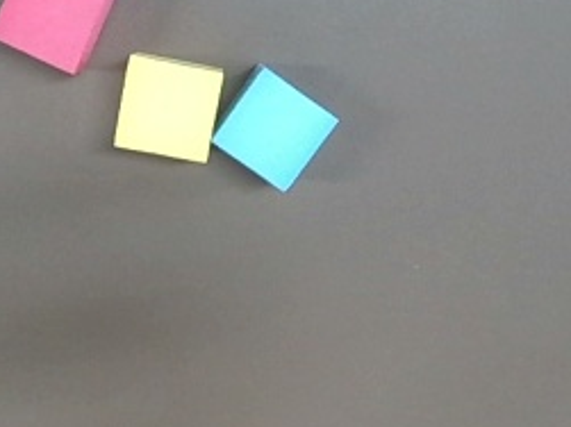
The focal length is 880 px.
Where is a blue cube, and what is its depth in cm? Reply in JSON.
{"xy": [271, 132], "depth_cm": 57.6}
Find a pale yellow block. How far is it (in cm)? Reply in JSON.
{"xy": [171, 96], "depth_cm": 56.8}
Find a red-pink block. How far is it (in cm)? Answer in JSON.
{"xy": [55, 7], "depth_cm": 55.7}
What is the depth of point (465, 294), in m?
0.657
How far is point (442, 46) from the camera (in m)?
0.615
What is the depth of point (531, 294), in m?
0.656
